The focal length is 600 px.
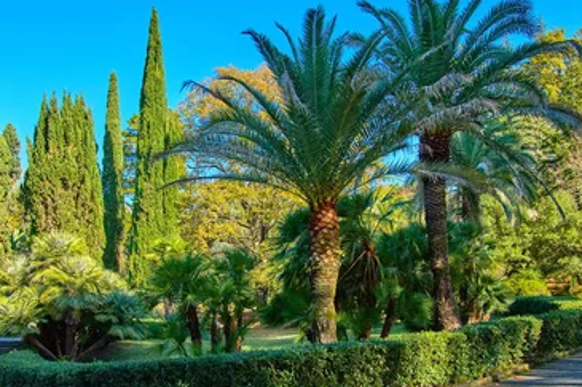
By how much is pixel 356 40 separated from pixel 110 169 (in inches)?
1178

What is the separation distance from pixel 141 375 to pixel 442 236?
8.04 m

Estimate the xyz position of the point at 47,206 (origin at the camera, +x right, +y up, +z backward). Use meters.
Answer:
(-14.41, -0.75, -34.79)

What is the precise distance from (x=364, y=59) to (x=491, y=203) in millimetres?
22910

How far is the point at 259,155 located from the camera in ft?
37.8

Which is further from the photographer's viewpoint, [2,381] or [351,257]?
[351,257]

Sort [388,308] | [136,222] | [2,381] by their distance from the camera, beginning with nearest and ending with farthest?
1. [2,381]
2. [388,308]
3. [136,222]

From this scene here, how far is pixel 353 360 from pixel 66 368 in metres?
4.59

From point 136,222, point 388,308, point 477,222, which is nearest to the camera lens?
point 388,308

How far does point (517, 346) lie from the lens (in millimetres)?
12102

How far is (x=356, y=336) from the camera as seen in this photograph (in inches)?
574

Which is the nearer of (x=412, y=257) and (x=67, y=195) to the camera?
(x=412, y=257)

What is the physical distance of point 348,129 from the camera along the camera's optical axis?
36.4ft

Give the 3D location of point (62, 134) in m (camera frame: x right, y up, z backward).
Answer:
(-14.02, 3.62, -36.40)

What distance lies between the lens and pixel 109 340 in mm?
21148

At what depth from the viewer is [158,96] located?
3417 cm

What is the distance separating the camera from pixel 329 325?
36.4 ft

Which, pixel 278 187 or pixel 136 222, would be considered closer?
pixel 278 187

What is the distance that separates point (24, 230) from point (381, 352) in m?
36.2

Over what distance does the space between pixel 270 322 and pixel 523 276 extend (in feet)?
67.5

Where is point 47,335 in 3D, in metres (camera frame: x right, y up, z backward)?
(-8.47, -4.92, -20.31)

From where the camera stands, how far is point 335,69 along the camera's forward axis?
38.8 ft

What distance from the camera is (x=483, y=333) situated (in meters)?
11.1
